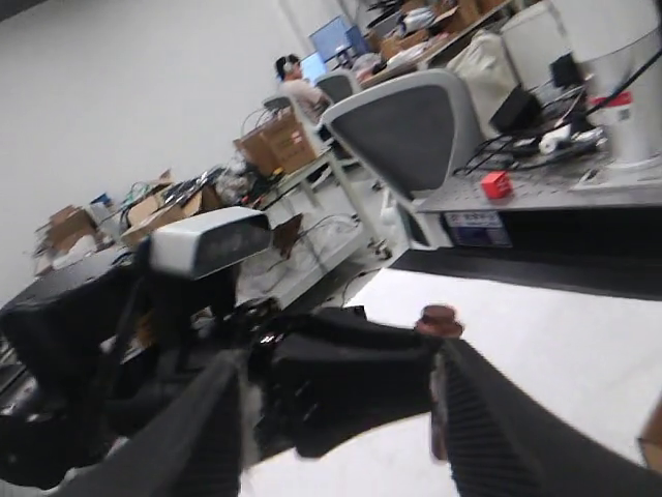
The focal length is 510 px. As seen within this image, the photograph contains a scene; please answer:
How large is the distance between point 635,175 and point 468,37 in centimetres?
302.8

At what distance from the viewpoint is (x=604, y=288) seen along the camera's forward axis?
1.958ft

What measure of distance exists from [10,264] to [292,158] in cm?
230.0

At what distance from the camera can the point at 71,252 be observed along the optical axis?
330.4cm

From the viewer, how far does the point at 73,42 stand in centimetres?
362.1

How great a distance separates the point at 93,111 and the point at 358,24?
224.7cm

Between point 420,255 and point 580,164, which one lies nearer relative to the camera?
point 580,164

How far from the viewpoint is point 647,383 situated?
1.488 feet

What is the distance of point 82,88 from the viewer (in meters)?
3.652

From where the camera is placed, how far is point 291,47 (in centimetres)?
427.1

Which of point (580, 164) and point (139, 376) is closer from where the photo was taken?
point (139, 376)

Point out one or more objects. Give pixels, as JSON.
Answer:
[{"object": "bolt", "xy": [440, 319]}]

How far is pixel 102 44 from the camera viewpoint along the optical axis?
3.695 metres

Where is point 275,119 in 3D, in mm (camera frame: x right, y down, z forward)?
(-308, -545, 2593)

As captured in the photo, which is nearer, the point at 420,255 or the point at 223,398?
the point at 223,398

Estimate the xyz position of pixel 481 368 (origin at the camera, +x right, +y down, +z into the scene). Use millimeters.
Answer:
(28, 27, 99)

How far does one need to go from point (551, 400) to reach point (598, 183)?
317mm

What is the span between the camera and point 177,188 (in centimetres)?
278.8
